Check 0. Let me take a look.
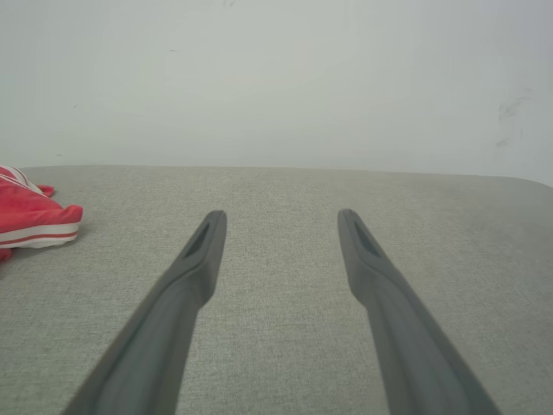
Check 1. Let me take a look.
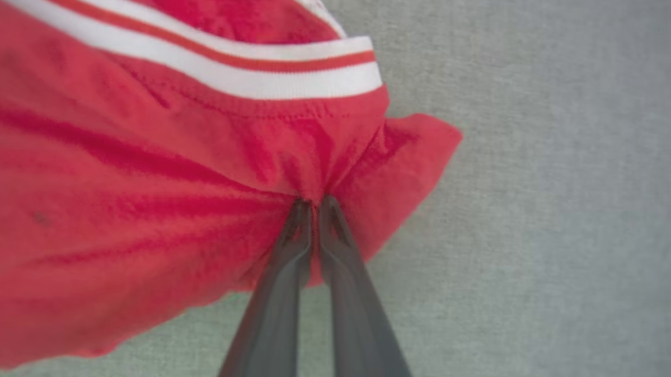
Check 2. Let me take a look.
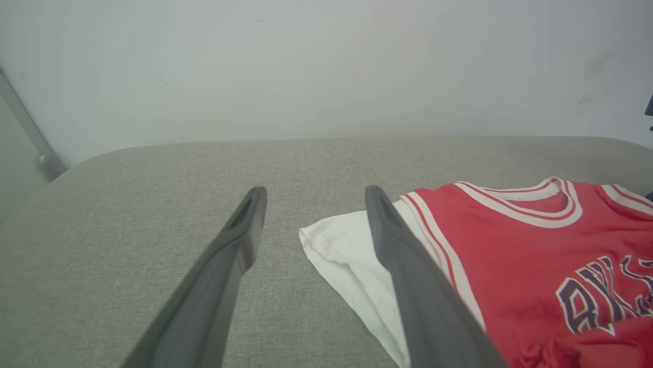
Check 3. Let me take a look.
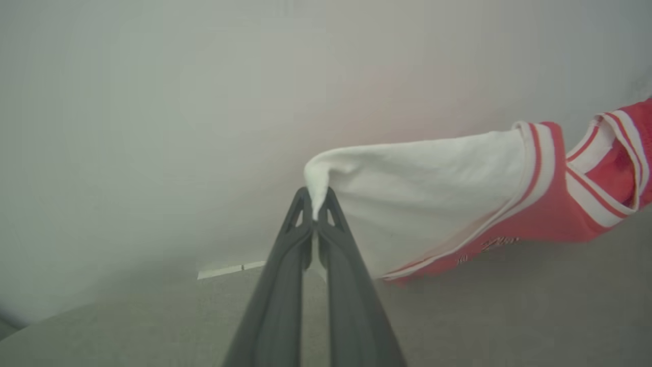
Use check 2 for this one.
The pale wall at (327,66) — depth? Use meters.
0.538 m
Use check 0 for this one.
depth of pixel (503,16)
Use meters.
0.577 m
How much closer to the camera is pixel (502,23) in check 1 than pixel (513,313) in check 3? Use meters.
0.096 m
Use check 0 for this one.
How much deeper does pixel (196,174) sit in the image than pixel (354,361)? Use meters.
0.240 m
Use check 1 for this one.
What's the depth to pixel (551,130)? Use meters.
0.128 m
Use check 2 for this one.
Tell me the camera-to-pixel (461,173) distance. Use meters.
0.336 m
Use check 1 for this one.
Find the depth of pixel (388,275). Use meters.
0.121 m
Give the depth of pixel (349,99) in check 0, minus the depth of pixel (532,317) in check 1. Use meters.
0.505 m
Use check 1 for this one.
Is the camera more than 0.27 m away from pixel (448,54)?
no
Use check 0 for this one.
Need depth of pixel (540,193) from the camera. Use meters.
0.498 m
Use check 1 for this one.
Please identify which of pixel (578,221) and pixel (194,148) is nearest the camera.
pixel (194,148)
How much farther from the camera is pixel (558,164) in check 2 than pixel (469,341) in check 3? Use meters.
0.168 m
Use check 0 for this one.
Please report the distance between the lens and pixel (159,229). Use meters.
0.311 m
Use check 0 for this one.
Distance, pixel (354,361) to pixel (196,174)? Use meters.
0.343 m
